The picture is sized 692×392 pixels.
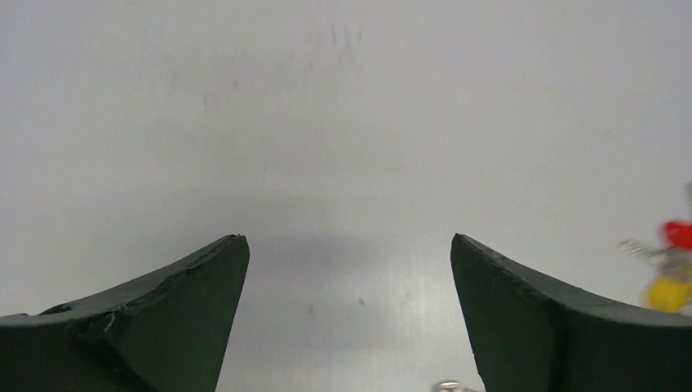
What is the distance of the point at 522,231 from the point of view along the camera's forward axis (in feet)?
0.91

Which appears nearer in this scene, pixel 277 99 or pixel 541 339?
pixel 541 339

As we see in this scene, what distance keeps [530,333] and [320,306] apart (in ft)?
0.62

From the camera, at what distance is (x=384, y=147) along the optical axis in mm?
286

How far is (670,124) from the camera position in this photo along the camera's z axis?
30.3 centimetres

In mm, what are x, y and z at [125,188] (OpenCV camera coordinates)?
(-168, -5, 266)

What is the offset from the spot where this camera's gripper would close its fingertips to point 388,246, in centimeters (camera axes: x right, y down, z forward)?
(3.1, 2.0, 12.0)

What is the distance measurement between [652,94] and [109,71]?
1.503 ft

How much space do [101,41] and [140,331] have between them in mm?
310

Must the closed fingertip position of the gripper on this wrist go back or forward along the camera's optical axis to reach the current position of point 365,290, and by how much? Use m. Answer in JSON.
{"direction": "forward", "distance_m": 0.111}

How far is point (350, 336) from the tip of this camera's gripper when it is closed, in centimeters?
13.2

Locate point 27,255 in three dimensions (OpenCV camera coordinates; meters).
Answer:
(-0.227, 0.043, 0.250)

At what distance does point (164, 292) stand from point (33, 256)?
24.1 centimetres

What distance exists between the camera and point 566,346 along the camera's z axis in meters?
0.07

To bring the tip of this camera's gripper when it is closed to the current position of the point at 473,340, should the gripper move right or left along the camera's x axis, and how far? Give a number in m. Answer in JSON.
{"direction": "right", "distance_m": 0.045}

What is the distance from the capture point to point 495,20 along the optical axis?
12.56 inches

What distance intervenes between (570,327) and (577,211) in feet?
0.84

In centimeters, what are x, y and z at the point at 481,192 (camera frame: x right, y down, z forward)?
(10.4, -0.2, 28.3)

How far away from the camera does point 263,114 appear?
287 mm

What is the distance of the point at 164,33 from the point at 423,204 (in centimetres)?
25.7

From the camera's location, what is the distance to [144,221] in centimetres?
26.1

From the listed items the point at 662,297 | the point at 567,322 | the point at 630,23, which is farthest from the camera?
the point at 630,23

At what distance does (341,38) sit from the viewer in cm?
30.7

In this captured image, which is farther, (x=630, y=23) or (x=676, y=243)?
(x=630, y=23)

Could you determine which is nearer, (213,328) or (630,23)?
(213,328)

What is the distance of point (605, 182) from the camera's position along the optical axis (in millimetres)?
289

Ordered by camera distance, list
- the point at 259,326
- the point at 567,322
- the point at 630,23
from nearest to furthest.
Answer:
1. the point at 567,322
2. the point at 259,326
3. the point at 630,23
